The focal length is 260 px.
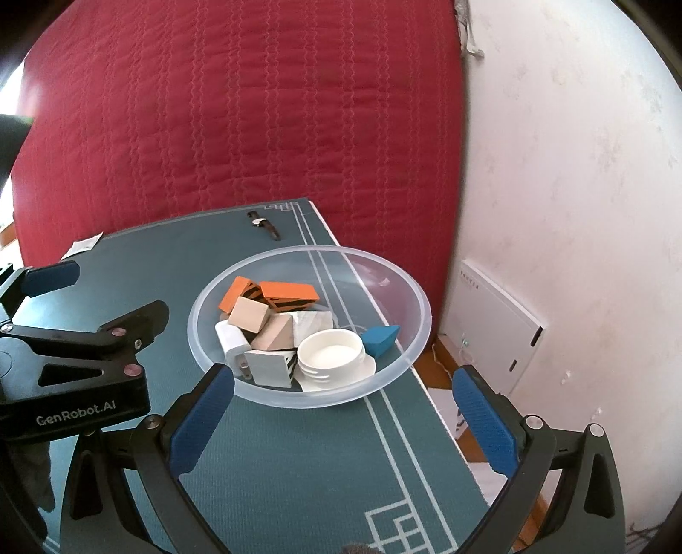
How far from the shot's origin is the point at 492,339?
0.739 metres

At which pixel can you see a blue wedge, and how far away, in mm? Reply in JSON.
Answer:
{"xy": [382, 339], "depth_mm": 215}

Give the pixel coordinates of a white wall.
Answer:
(576, 171)

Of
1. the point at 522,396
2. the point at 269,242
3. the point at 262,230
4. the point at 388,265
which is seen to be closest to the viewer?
the point at 388,265

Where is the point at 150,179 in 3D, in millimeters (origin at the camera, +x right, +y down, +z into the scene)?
(-523, -306, 537)

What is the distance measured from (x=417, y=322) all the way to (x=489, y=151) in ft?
2.335

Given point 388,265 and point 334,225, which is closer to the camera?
point 388,265

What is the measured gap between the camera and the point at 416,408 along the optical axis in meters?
0.184

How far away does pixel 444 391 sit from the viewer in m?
0.945

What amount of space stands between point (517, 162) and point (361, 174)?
0.449m

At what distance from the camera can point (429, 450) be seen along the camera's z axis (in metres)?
0.153

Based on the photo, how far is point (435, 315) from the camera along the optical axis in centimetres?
104.4

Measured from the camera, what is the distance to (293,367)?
0.665 feet

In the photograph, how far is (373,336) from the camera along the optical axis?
222 millimetres

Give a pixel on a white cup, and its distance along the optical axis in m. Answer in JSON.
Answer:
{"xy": [330, 350], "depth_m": 0.204}

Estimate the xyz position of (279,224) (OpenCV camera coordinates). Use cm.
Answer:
(-12.2, -13.1, 50.5)

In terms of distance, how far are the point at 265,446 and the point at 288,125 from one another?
680mm

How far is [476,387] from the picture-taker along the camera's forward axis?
83mm

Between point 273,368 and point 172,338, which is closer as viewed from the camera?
point 273,368

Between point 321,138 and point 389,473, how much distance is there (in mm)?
702
